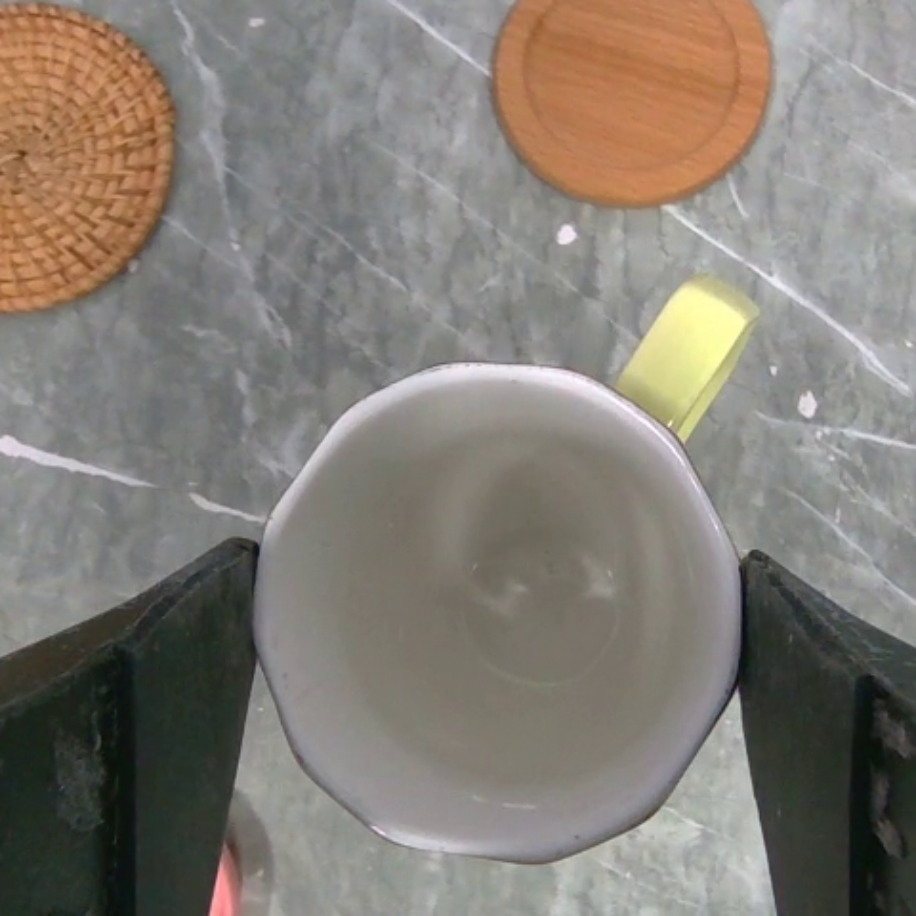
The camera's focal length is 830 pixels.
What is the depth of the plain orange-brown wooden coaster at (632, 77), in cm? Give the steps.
Real size ≈ 8.7 cm
Edge pixels: (495, 103), (766, 103)
Size in the image = 766 - 495 = 271 px
Depth = focal length · real size / size in the image = 830 · 8.7 / 271 = 26.6 cm
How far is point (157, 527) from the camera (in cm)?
26.6
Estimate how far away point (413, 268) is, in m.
0.27
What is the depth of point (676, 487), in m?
0.14
